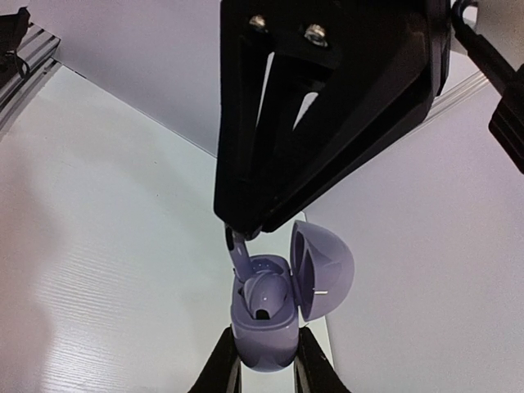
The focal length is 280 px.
What's the camera's distance to the lid?
83 millimetres
Could you tell me how far apart the lid at (322, 265) and the lavender charging case at (272, 288) really are?
17 millimetres
Work out how far the lavender charging case is from the camera's viewpoint.
80 millimetres
